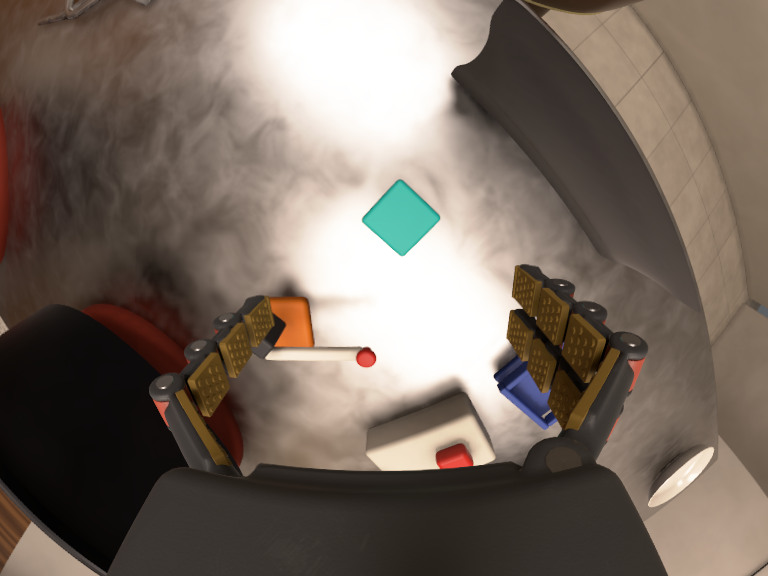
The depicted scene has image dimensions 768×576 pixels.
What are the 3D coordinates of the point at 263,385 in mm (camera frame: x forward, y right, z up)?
(420, -174, -141)

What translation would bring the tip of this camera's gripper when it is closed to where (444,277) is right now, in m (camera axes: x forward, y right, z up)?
(0.187, 0.065, 0.022)

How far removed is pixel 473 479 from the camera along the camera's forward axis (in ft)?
0.159

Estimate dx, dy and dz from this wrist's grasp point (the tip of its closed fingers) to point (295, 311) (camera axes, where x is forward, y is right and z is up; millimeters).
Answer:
(184, -105, -17)

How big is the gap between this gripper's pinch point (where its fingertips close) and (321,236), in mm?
198

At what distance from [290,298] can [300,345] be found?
0.059m

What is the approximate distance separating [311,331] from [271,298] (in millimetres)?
62

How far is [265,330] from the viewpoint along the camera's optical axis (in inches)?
6.26

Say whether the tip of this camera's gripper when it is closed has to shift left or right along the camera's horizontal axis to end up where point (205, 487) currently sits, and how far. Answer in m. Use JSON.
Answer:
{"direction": "left", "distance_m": 0.035}

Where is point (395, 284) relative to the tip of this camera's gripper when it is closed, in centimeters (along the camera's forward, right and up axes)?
(19.1, 1.0, 1.4)

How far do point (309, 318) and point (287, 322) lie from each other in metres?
0.027

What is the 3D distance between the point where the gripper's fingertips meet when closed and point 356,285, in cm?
19.6

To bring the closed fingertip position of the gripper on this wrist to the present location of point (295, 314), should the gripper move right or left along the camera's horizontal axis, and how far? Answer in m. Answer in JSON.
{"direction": "left", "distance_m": 0.105}

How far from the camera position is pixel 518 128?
0.810 feet

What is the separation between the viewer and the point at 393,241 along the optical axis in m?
0.331

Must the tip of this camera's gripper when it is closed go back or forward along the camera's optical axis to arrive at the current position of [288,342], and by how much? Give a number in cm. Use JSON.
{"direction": "forward", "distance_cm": 20.0}

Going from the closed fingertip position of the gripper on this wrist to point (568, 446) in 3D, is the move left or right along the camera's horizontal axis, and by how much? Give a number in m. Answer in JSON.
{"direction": "right", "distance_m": 0.033}

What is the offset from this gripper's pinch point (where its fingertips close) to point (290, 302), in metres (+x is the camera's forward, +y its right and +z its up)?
(0.182, -0.110, -0.007)

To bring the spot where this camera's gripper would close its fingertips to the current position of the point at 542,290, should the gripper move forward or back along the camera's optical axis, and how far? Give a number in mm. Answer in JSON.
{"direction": "back", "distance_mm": 42}

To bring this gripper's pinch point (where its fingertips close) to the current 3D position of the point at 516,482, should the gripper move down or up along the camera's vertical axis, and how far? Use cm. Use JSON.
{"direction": "down", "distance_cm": 2.3}
